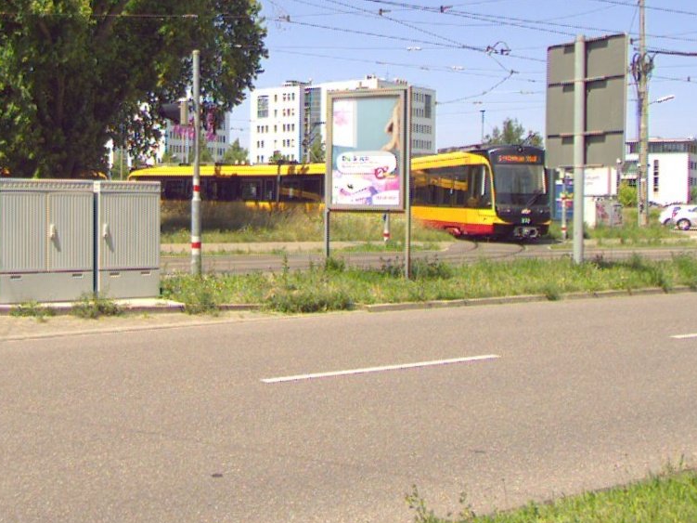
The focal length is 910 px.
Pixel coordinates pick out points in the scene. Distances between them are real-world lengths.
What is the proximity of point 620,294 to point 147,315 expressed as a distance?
819cm

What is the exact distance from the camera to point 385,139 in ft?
50.4

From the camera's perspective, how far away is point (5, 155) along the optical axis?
2837 centimetres

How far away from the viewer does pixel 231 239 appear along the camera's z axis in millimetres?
25822

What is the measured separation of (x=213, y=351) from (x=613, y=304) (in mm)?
7279

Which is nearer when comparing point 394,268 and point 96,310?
point 96,310

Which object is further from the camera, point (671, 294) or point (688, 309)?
point (671, 294)

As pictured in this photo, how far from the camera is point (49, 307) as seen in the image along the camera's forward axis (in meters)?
11.5

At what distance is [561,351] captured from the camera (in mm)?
9775

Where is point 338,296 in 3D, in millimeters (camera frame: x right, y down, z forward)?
(-196, 487, 13539)

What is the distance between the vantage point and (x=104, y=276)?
12.5 meters

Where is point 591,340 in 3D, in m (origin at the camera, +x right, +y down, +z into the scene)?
(2.49, 0.78, 10.62)

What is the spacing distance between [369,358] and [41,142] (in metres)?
22.6

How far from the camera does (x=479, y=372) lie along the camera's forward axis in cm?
833

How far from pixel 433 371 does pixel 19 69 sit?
20981mm

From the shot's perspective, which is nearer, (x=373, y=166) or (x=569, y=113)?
(x=373, y=166)

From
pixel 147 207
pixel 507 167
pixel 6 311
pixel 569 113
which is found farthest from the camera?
pixel 507 167

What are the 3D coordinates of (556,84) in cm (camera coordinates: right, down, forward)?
(405, -345, 1958)

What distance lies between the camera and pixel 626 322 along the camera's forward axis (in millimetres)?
12316

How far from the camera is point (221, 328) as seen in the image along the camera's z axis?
10533mm

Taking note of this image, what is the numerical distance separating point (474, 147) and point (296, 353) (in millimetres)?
26410

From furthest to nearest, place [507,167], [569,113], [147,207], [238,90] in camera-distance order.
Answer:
[238,90], [507,167], [569,113], [147,207]

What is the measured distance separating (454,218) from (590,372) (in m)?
28.0
